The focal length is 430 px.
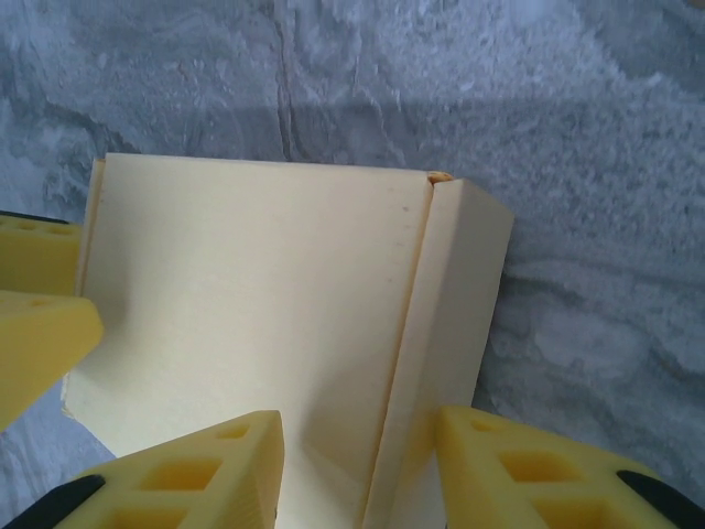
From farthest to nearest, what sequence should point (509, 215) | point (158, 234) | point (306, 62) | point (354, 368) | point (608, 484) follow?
1. point (306, 62)
2. point (158, 234)
3. point (509, 215)
4. point (354, 368)
5. point (608, 484)

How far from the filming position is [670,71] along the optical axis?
3.90 inches

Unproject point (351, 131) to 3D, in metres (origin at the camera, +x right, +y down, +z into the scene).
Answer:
(-0.001, -0.047, 0.152)

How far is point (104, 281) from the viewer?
158 millimetres

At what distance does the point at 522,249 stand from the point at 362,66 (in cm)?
8.5

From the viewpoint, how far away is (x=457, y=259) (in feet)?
0.286

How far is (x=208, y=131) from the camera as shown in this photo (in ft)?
0.657

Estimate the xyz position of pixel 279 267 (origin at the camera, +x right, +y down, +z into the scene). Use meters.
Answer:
(-0.018, 0.001, 0.106)

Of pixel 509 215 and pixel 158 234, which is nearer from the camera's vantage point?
pixel 509 215

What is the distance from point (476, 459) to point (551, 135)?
3.39 inches

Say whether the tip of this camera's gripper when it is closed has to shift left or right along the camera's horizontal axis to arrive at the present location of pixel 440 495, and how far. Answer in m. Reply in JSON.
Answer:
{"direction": "right", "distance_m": 0.019}

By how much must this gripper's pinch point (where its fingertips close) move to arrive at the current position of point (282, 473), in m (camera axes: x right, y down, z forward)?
(-0.017, 0.012, 0.004)

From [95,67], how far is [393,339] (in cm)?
29.3

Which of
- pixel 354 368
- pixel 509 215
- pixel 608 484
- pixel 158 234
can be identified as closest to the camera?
pixel 608 484

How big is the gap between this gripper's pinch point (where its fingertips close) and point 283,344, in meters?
0.026

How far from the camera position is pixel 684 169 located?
9.7 centimetres

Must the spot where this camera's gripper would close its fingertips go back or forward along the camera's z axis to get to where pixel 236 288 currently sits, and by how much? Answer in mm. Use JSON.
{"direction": "forward", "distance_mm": 22}

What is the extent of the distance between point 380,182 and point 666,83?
72 millimetres

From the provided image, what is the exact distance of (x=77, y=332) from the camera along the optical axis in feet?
0.432

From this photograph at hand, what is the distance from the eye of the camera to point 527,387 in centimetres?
11.3

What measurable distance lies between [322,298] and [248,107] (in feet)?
0.401

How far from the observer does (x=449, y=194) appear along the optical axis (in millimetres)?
83

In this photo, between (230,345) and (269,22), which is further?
(269,22)

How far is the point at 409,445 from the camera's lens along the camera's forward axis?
0.281ft

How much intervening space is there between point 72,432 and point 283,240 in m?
0.249

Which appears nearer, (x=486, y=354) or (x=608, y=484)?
(x=608, y=484)

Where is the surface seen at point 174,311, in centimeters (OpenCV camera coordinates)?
(-5.5, 1.4, 13.1)
